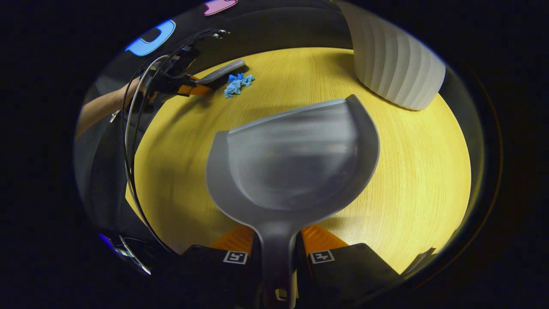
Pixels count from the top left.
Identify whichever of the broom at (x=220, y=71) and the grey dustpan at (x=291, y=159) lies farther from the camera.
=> the broom
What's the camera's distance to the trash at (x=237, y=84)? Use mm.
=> 273 millimetres
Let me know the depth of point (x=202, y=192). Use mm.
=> 199 millimetres
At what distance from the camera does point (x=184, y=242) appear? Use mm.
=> 164 millimetres
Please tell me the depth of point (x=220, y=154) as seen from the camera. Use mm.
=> 191 millimetres
